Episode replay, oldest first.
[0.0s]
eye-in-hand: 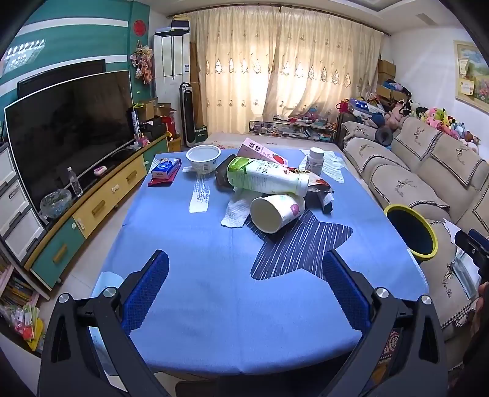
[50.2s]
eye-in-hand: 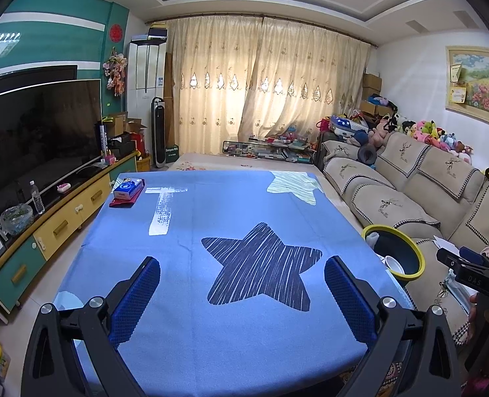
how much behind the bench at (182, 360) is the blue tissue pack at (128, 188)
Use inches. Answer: 11.0
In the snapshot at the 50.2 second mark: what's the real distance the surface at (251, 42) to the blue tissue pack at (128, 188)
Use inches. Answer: 113.4
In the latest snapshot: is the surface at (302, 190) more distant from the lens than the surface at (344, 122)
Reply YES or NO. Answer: NO.
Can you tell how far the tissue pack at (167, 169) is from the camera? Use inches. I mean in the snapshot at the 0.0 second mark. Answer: 18.5
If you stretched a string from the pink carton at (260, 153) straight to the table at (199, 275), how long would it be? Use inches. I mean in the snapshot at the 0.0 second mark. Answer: 11.8
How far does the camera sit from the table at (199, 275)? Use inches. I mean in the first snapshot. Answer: 10.4
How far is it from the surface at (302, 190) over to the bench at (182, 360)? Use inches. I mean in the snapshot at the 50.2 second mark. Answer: 20.4
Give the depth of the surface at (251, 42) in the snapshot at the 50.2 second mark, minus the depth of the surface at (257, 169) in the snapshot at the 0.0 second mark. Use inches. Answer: 75.7
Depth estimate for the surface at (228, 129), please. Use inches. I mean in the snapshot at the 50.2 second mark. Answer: 115.8
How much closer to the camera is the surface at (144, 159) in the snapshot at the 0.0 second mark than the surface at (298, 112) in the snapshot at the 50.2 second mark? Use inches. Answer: 40.6
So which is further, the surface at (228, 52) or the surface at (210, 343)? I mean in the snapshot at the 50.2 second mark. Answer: surface at (228, 52)
